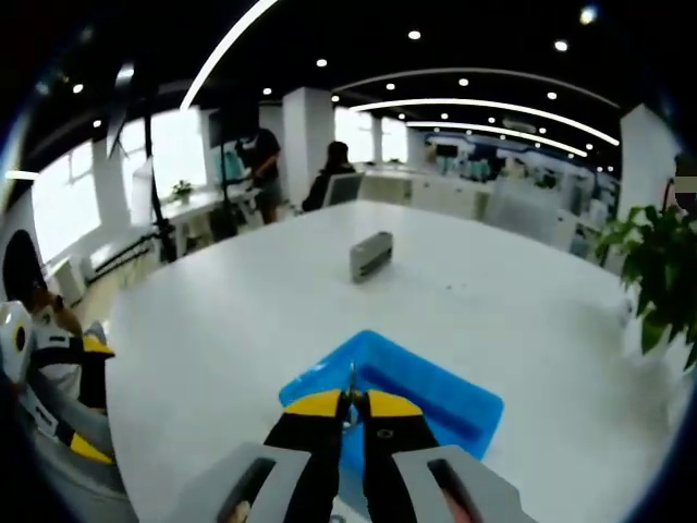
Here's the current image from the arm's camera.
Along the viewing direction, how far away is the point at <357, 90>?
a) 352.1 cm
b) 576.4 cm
a

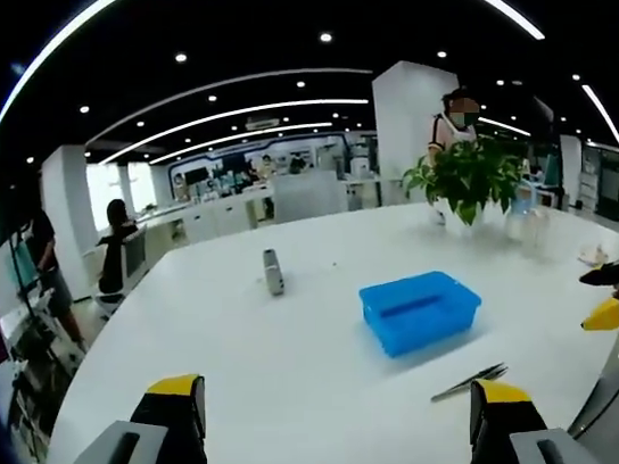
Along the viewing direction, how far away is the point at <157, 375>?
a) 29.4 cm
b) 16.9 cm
a

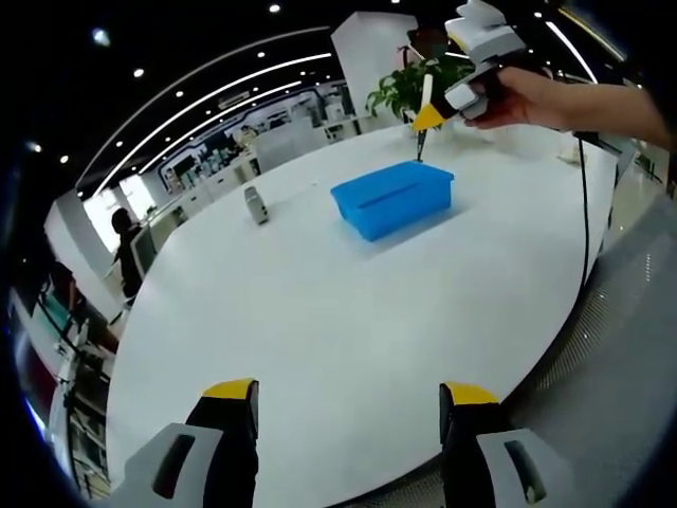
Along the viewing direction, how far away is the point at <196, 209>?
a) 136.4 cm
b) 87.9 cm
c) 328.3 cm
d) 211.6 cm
d

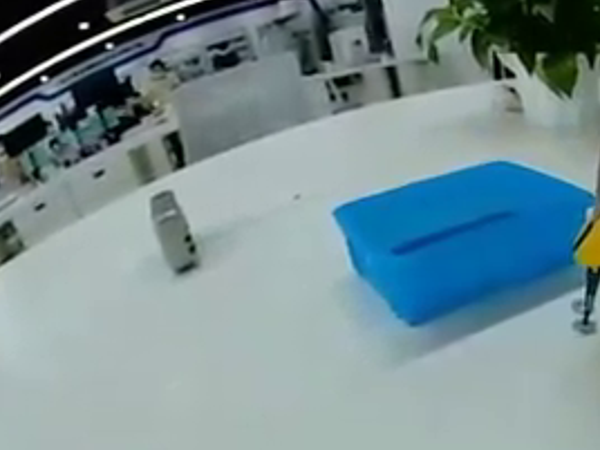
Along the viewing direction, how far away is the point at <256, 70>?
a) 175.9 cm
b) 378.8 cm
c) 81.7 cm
a

